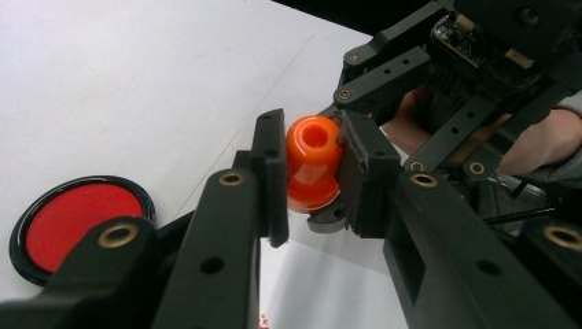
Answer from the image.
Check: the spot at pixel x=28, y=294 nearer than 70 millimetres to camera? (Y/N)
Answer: N.
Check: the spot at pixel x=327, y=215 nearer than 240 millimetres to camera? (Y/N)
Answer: Y.
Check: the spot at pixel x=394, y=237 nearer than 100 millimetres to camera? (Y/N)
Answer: Y.
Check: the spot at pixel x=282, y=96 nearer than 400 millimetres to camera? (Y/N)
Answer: Y.
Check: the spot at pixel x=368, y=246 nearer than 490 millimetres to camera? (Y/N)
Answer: Y.
